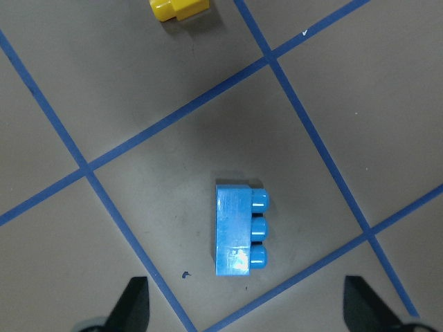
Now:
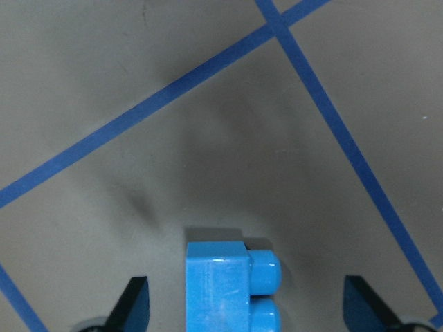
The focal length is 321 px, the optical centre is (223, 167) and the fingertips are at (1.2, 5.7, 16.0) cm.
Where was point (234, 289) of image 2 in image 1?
[243, 209]
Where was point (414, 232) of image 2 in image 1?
[349, 182]
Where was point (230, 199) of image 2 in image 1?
[240, 159]
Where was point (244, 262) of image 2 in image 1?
[249, 193]
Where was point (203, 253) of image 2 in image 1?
[226, 187]
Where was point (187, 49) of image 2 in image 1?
[217, 71]
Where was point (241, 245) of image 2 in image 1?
[246, 185]
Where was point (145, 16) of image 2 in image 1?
[193, 51]
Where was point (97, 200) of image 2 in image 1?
[163, 159]
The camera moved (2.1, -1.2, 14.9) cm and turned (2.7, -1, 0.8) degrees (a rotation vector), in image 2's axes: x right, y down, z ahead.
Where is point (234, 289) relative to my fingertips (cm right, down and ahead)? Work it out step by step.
Match in image 1: (243, 209)
Lens distortion: small
With the camera's turn undone = (243, 209) rotated by (-2.7, 1, -0.8) degrees = (249, 224)
Disparity in y = 224 - 289 = -65 px
Pixels from centre = 224 - 167 = 57 px
Depth = (focal length * move down - pixels from centre * move ahead) / disparity = (321 * (-1.2) - 57 * 14.9) / (-65) = (-385.2 - 849.3) / (-65) = -1234.5 / (-65) = 19.0 cm
Right of the camera = (x - centre x) * depth / focal length = (234 - 223) * 19.0 / 321 = 0.7 cm
Down from the camera = (y - centre y) * depth / focal length = (289 - 167) * 19.0 / 321 = 7.2 cm
From the fingertips = (right, down, depth) - fingertips = (0.7, 7.2, 19.0) - (1.2, 5.7, 16.0) = (-0.5, 1.5, 3.0) cm
Between the fingers? no
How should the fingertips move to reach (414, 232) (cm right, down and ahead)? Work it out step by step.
Match in image 1: (349, 182)
Lens distortion: small
With the camera's turn undone = (349, 182) rotated by (-2.7, 1, -0.8) degrees = (356, 196)
Disparity in x = 356 - 414 = -58 px
Pixels from centre = 356 - 223 = 133 px
Depth = (focal length * move right - pixels from centre * move ahead) / disparity = (321 * 2.1 - 133 * 14.9) / (-58) = (674.1 - 1981.7) / (-58) = -1307.6 / (-58) = 22.5 cm
Right of the camera = (x - centre x) * depth / focal length = (414 - 223) * 22.5 / 321 = 13.4 cm
Down from the camera = (y - centre y) * depth / focal length = (232 - 167) * 22.5 / 321 = 4.6 cm
From the fingertips = (right, down, depth) - fingertips = (13.4, 4.6, 22.5) - (1.2, 5.7, 16.0) = (12.2, -1.1, 6.5) cm
Between the fingers? no
